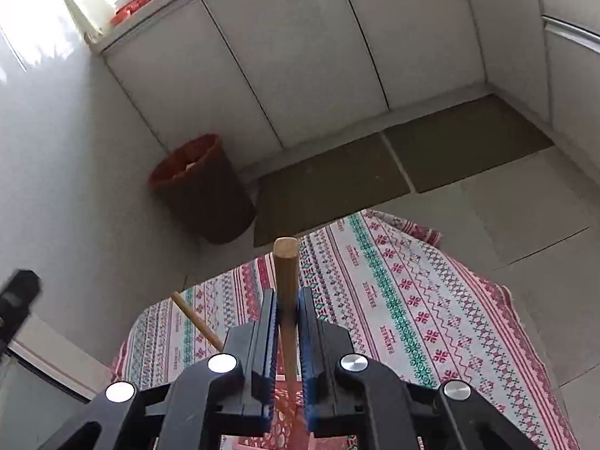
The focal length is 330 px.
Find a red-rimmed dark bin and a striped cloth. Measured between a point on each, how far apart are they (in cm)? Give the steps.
Red-rimmed dark bin: at (197, 182), depth ≈ 93.8 cm
Striped cloth: at (414, 310), depth ≈ 37.4 cm
Difference in the image plane ≈ 47.6 cm
Depth difference = 93.8 - 37.4 = 56.4 cm
Straight-line distance = √(difference in the image plane² + depth difference²) = √(47.6² + 56.4²) = 73.8 cm
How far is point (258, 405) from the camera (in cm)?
7.0
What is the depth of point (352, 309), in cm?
41.2
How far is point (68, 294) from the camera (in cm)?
59.4
